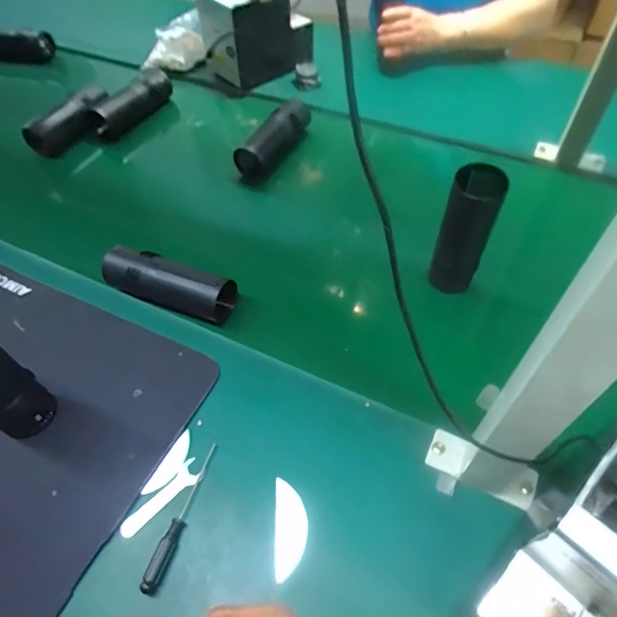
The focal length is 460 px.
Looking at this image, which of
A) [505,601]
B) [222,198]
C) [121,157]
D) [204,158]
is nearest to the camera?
[505,601]

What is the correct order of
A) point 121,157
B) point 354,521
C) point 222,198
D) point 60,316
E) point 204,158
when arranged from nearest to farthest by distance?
1. point 354,521
2. point 60,316
3. point 121,157
4. point 204,158
5. point 222,198

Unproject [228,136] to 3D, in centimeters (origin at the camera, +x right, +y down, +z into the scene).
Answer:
(-23.7, -51.0, 135.6)

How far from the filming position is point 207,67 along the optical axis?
1134 mm

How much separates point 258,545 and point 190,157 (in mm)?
1108

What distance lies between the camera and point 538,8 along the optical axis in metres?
1.000

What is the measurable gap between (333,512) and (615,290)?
32.6 cm

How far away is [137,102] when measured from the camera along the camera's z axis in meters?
1.022

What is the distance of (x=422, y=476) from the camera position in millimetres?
440

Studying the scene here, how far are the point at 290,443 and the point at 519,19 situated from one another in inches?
41.74

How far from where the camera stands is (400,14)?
3.147 feet

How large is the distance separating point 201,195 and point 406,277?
0.702 meters

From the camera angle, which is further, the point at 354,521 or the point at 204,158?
the point at 204,158

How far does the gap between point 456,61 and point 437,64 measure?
0.041 metres

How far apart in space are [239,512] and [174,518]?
5.8 cm

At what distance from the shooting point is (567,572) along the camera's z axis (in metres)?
0.317

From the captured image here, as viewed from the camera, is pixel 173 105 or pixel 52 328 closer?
pixel 52 328

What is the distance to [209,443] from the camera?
46.1 centimetres

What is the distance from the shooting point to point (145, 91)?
1.042 metres

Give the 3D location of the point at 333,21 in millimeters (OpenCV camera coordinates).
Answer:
(64, -747, 1189)

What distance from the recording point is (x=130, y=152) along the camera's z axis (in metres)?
1.027

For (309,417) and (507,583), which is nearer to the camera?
(507,583)

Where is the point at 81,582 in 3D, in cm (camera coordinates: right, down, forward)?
(-19.3, 23.2, 38.8)
